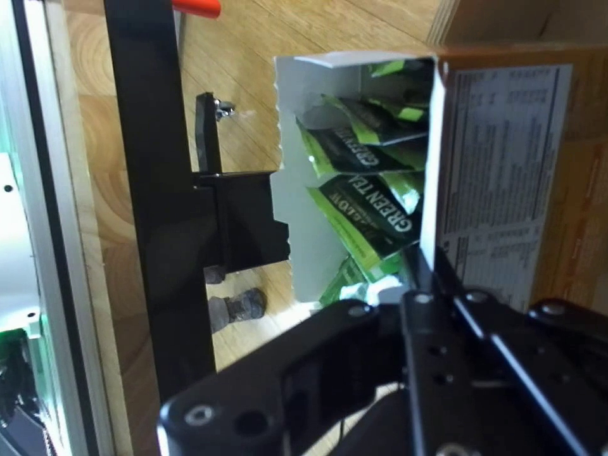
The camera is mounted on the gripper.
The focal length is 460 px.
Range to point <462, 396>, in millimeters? 81mm.
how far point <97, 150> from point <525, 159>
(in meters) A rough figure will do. 0.34m.
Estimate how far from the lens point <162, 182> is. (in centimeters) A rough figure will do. 42cm.
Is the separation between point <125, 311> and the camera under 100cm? Yes.
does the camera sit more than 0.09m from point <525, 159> Yes.
